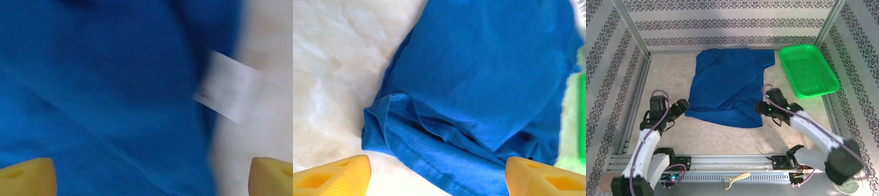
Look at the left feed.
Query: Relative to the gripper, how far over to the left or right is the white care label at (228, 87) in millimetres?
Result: Right by 45 mm
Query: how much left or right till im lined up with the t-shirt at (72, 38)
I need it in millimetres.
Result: Left by 49 mm
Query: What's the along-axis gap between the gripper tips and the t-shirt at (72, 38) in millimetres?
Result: 110 mm
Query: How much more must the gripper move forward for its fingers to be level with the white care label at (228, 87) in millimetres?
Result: 82 mm
